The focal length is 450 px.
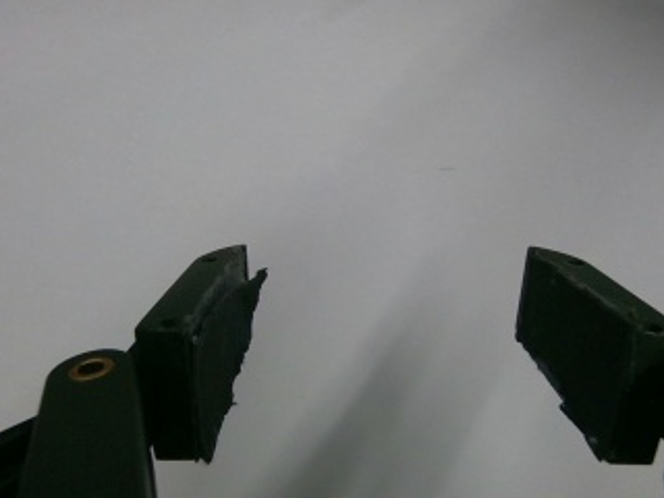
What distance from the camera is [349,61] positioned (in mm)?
266

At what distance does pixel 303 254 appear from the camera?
0.188m

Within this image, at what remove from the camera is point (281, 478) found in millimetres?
140

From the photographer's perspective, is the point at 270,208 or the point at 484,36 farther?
the point at 484,36

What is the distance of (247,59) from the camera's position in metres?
0.261

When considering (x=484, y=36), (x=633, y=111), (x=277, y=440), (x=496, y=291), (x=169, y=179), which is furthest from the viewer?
(x=484, y=36)

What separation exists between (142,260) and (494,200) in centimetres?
15.8

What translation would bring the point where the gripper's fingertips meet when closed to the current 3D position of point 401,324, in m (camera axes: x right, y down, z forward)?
(0.013, 0.022, 0.059)

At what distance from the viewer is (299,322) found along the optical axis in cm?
17.1

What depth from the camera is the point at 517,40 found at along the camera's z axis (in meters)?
0.291

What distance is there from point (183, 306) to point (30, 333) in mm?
124

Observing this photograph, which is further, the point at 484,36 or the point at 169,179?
the point at 484,36

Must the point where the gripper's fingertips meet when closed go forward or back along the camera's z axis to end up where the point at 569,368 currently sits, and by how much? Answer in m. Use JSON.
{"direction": "back", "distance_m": 0.029}

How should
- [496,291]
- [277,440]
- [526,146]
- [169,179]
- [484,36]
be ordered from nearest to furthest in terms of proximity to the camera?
[277,440]
[496,291]
[169,179]
[526,146]
[484,36]

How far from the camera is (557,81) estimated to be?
0.267 meters

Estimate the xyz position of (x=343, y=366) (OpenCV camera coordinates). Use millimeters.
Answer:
(4, 42, 162)

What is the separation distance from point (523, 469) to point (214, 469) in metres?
0.099

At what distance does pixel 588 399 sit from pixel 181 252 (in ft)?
0.506

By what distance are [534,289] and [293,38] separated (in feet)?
0.772

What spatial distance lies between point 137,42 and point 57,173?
0.105 meters

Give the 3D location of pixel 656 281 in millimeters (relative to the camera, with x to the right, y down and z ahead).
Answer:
(141, 14, 189)

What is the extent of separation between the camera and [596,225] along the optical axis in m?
0.205

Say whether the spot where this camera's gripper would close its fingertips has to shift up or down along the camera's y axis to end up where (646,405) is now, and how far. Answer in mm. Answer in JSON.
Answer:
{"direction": "down", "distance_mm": 18}

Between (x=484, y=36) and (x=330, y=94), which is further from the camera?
(x=484, y=36)

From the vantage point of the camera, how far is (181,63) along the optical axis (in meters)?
0.256

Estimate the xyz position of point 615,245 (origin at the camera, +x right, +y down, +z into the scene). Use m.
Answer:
(0.129, -0.001, 0.199)

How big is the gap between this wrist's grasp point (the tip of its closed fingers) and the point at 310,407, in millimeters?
65
